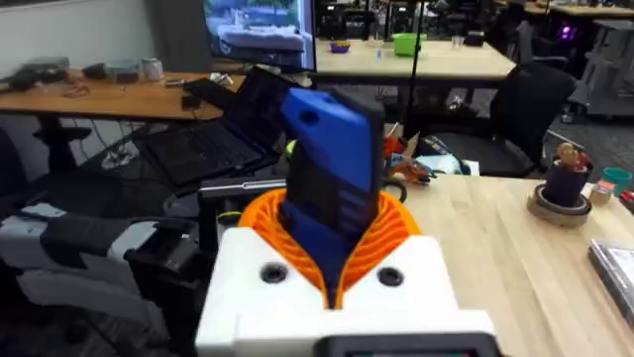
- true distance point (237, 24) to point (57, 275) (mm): 1244
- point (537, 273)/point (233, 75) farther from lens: point (233, 75)
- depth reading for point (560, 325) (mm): 520
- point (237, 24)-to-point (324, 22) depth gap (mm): 1097
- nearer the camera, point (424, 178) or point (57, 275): point (57, 275)
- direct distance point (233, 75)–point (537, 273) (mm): 1539
